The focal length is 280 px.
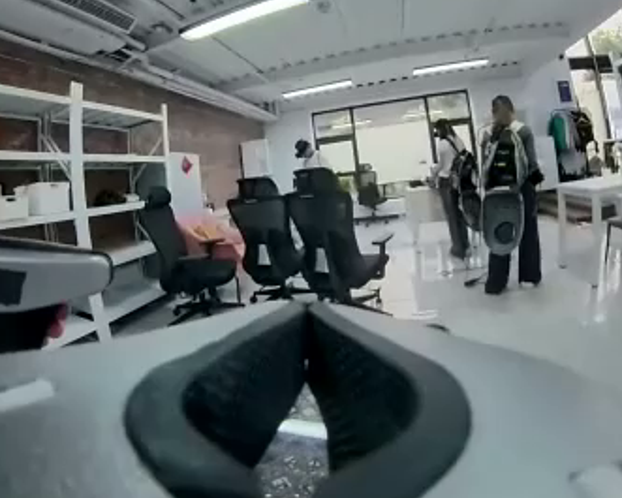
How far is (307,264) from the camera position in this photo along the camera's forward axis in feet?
6.507

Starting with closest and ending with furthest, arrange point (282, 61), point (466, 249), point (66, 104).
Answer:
point (66, 104) < point (466, 249) < point (282, 61)

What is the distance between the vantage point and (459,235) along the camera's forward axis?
117.53 inches

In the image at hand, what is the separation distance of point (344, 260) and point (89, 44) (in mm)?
2982

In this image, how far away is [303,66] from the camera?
3.772 metres

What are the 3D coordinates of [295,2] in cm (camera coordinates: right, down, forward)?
(-11.9, -189.5, 165.8)

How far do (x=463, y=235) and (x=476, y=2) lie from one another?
2769 mm

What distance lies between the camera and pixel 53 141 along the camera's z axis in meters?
1.865

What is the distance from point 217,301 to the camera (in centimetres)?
269.6

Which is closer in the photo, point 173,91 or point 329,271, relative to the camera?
point 329,271

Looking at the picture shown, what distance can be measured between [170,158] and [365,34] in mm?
2951

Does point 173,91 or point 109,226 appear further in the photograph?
point 173,91

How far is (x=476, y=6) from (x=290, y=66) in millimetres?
2846

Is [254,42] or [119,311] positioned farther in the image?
[254,42]

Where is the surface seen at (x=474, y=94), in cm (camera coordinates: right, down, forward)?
(296.4, -255.8, 408.5)

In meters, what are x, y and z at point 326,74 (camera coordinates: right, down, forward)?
(0.260, -2.833, 4.029)

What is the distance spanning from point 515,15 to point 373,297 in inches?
157.67

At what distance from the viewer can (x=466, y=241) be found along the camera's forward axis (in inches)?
117.81

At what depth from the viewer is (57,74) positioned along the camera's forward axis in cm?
179.4

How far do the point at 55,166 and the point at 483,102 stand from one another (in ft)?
20.008

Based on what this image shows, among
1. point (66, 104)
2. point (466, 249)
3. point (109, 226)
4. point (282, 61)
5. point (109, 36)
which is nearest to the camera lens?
point (66, 104)

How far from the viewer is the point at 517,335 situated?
161.4 cm

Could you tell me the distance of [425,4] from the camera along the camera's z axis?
7.470ft
